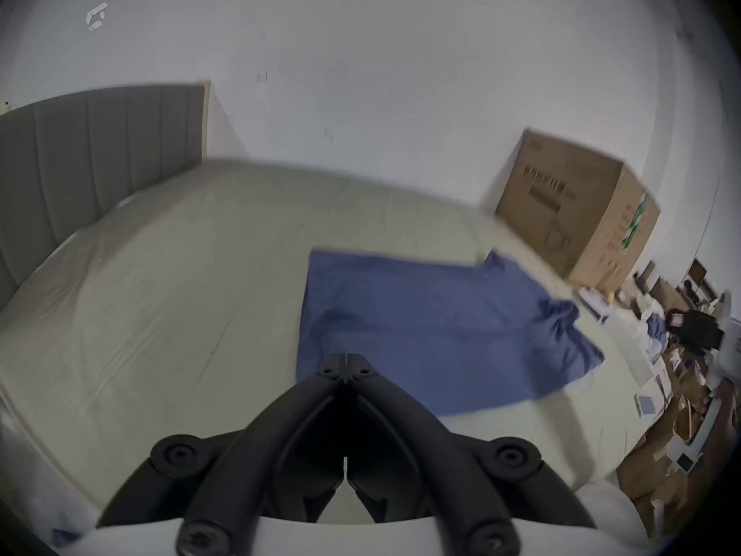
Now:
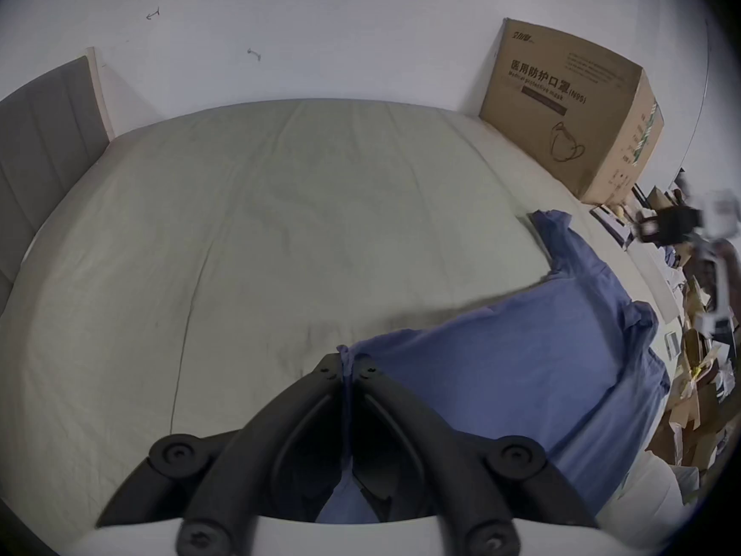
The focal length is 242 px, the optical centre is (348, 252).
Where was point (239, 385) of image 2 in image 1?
[284, 305]
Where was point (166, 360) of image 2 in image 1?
[244, 286]
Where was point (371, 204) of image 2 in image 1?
[382, 250]
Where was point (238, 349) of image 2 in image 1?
[289, 291]
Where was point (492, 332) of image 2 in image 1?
[433, 324]
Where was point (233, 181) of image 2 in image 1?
[301, 218]
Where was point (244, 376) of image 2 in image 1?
[288, 302]
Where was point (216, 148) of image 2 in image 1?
[291, 195]
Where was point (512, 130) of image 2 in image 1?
[518, 224]
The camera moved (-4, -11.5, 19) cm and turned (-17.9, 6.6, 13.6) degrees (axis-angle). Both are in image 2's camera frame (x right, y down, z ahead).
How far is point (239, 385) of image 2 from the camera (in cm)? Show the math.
In image 1: (284, 305)
Lens distortion: too large to triangulate
Depth by eye ~ 16.9 cm
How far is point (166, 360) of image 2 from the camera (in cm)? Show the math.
In image 1: (244, 286)
Lens distortion: too large to triangulate
Depth by eye ~ 16.8 cm
